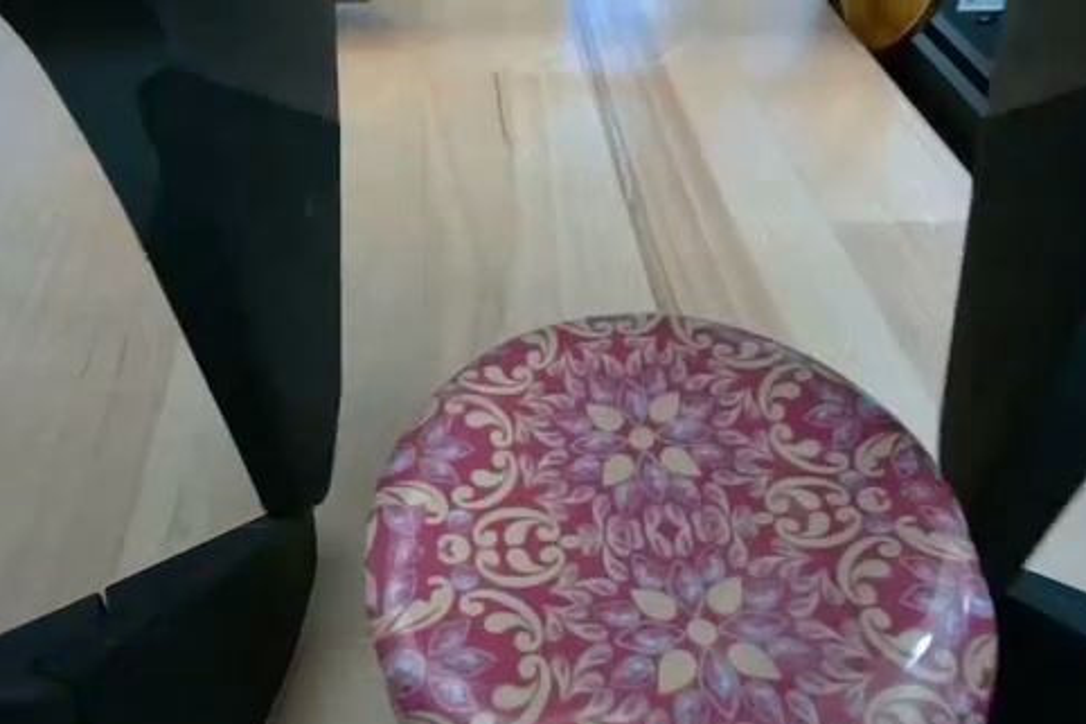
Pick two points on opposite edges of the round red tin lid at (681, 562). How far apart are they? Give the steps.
Real span ≈ 6.2 cm
Edge pixels: (366, 562), (976, 562)
Apparent span = 976 − 366 = 610 px
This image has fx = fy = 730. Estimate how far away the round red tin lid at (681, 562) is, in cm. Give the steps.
Distance from the camera = focal length × real span ÷ apparent span = 730 × 6.2 ÷ 610 = 7.4 cm
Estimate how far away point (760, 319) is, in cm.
14.9
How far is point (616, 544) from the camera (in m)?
0.075
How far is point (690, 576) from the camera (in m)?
0.072
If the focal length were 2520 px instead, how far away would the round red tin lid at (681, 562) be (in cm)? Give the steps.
Distance from the camera = focal length × real span ÷ apparent span = 2520 × 6.2 ÷ 610 = 25.6 cm
